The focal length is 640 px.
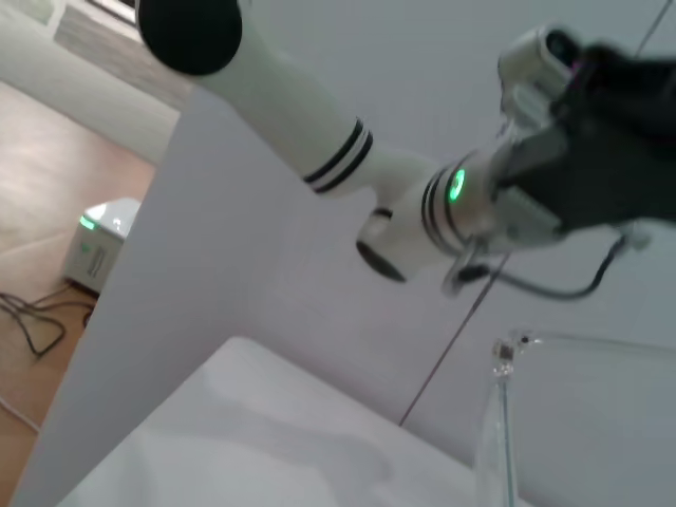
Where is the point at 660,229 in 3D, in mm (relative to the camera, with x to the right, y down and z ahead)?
(318, -26, 650)

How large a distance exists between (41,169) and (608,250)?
2.695 metres

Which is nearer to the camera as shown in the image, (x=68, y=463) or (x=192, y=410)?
(x=192, y=410)

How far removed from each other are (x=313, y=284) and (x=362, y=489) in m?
0.237

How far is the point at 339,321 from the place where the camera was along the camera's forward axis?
2.372 ft

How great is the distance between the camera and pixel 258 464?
1.720 feet

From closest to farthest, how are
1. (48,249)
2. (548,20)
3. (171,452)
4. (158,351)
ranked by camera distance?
(171,452), (548,20), (158,351), (48,249)

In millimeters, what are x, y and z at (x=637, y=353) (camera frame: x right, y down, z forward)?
(304, 102, 672)

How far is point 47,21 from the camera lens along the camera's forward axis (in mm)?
4470

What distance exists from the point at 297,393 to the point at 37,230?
1.984 metres

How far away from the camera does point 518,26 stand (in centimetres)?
62.9

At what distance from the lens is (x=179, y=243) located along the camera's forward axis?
0.741 meters

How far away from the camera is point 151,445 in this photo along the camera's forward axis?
480 mm

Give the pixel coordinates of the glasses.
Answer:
[501, 423]

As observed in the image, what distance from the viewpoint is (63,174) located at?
2.882 metres

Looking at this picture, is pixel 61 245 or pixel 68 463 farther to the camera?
pixel 61 245

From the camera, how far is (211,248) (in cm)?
73.4

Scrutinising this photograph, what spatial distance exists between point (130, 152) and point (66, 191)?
39.02 inches
